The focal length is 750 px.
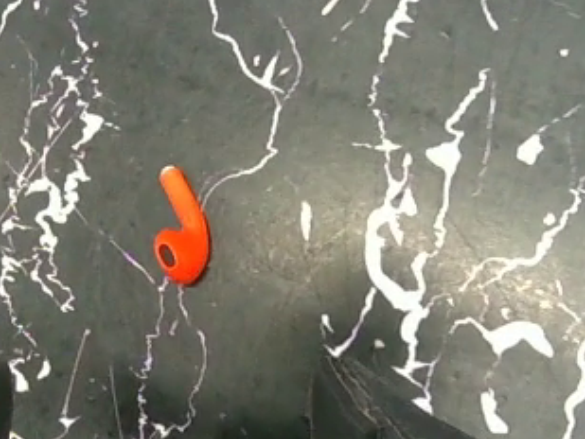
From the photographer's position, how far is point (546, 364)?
194 millimetres

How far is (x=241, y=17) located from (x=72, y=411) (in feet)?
0.39

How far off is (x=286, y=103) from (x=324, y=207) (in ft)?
0.10

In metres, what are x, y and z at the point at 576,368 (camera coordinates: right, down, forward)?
(0.071, 0.038, 0.194)

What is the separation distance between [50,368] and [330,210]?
0.09 meters

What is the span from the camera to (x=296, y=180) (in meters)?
0.20

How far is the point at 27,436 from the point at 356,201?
0.375ft

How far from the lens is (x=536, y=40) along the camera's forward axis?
8.01 inches

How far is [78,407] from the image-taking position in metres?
0.20

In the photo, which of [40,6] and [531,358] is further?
[40,6]

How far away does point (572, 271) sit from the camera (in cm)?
19.6

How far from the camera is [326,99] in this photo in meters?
0.21

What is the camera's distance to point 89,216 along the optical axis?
209 millimetres

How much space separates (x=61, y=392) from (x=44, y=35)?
0.342ft

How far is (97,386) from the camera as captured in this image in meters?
0.20

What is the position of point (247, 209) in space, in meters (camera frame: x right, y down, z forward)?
(-0.013, -0.003, 0.205)

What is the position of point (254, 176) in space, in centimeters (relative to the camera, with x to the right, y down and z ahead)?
(-1.1, -1.1, 20.6)

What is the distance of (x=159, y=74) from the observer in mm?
211

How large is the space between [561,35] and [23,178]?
0.492 ft
